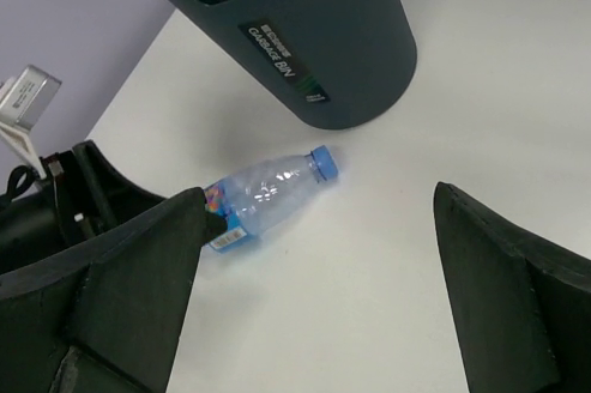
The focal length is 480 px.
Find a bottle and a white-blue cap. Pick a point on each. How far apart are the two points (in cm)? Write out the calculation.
Bottle: pixel (263, 194), depth ≈ 44.1 cm
White-blue cap: pixel (321, 155), depth ≈ 46.1 cm
Offset across the image ≈ 6.5 cm
Depth offset = 46.1 − 44.1 = 2.0 cm
Straight-line distance = √(offset across the image² + depth offset²) = √(6.5² + 2.0²) = 6.8 cm
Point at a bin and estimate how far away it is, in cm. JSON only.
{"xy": [321, 35], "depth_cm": 38.1}
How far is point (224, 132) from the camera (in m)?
0.579
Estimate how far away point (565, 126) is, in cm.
39.8
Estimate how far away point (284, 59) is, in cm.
39.3
